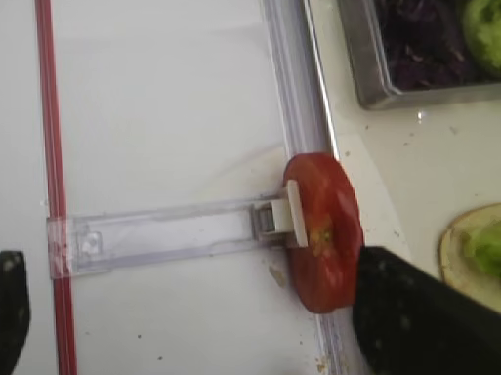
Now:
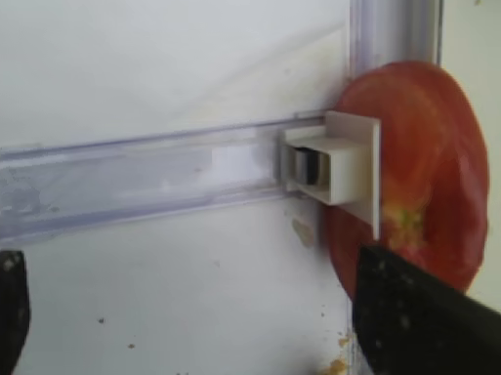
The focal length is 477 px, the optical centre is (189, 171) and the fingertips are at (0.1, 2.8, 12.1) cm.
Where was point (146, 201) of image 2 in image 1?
[170, 248]
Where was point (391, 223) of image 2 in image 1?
[313, 241]
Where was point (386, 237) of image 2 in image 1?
[312, 250]
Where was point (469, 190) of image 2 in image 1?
[347, 210]
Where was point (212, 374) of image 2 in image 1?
out of view
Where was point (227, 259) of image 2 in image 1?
[225, 293]
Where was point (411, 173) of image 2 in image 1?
[314, 206]
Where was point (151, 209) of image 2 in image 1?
[174, 254]
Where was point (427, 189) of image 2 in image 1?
[327, 216]
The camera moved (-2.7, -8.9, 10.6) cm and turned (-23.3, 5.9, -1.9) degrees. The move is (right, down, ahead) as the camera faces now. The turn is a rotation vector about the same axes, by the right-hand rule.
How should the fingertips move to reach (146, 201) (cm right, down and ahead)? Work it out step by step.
Same point in image 1: (170, 248)
Lens distortion: small
Corrected for the turn = (170, 248) rotated by (23.3, -5.9, 1.9) degrees = (120, 49)
Shift in y = 49 - 201 = -152 px
Pixels from centre = 49 - 171 = -122 px
Depth = (focal length · move down - pixels from centre · move ahead) / shift = (477 · (-8.9) - (-122) · 10.6) / (-152) = (-4245.3 - (-1293.2)) / (-152) = -2952.1 / (-152) = 19.4 cm
Right of the camera = (x - centre x) · depth / focal length = (146 - 189) · 19.4 / 477 = -1.7 cm
Down from the camera = (y - centre y) · depth / focal length = (201 - 171) · 19.4 / 477 = 1.2 cm
Offset = (right, down, depth) - fingertips = (-1.7, 1.2, 19.4) - (0.1, 2.8, 12.1) = (-1.8, -1.6, 7.3) cm
Between the fingers? no
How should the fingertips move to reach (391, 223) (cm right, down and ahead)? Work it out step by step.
Same point in image 1: (313, 241)
Lens distortion: small
Corrected for the turn = (313, 241) rotated by (23.3, -5.9, 1.9) degrees = (264, 47)
Shift in y = 47 - 223 = -176 px
Pixels from centre = 47 - 171 = -124 px
Depth = (focal length · move down - pixels from centre · move ahead) / shift = (477 · (-8.9) - (-124) · 10.6) / (-176) = (-4245.3 - (-1314.4)) / (-176) = -2930.9 / (-176) = 16.7 cm
Right of the camera = (x - centre x) · depth / focal length = (391 - 189) · 16.7 / 477 = 7.1 cm
Down from the camera = (y - centre y) · depth / focal length = (223 - 171) · 16.7 / 477 = 1.8 cm
Offset = (right, down, depth) - fingertips = (7.1, 1.8, 16.7) - (0.1, 2.8, 12.1) = (7.0, -1.0, 4.6) cm
Between the fingers? no
